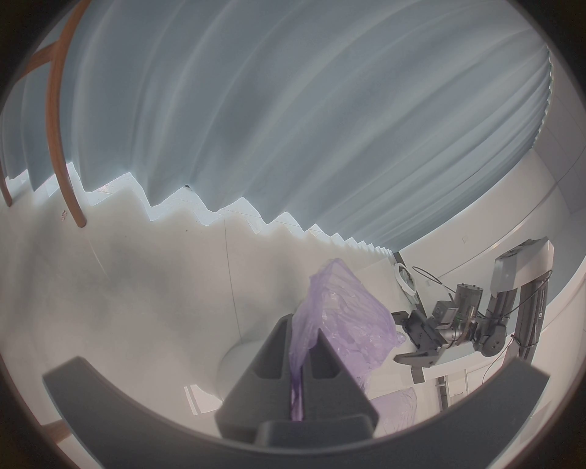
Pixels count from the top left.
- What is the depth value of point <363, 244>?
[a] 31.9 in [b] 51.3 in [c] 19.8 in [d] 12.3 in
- [b]
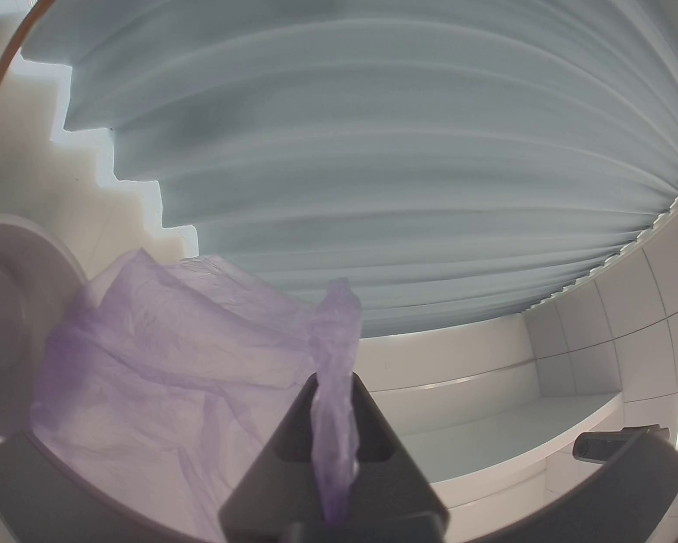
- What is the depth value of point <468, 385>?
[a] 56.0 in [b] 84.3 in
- [b]
